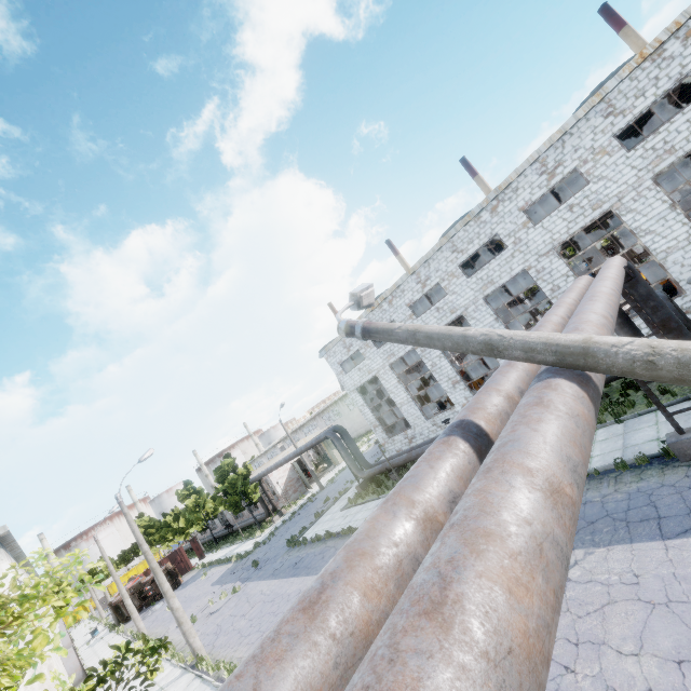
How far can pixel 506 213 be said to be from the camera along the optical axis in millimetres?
19016

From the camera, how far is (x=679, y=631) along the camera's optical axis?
19.0 ft

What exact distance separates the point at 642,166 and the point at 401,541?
20.3 m

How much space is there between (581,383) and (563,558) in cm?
183

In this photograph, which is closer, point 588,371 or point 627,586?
point 588,371

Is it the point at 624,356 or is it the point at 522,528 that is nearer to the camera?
the point at 522,528

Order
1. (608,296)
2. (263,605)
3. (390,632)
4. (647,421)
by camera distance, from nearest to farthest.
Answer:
(390,632), (608,296), (647,421), (263,605)

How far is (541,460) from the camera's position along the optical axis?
6.72ft

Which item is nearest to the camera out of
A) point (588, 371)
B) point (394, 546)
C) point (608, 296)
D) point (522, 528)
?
point (522, 528)

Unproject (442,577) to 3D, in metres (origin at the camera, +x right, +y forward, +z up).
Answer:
(0.40, 1.43, -0.96)

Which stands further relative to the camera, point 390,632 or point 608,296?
point 608,296

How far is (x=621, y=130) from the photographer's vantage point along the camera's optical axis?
1538 centimetres

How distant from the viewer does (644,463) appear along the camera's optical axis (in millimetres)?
9992

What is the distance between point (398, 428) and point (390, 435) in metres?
1.95

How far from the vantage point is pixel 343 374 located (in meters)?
30.5

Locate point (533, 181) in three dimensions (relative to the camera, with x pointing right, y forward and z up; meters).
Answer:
(9.73, 17.84, 8.45)

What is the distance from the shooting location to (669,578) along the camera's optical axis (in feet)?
21.8

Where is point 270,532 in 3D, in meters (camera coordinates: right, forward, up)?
(-7.15, 32.91, -17.84)

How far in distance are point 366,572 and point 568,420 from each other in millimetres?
1728

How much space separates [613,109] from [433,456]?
20.0 metres

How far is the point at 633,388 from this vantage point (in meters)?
14.2

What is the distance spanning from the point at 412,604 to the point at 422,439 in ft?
89.5

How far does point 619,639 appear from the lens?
20.4 feet
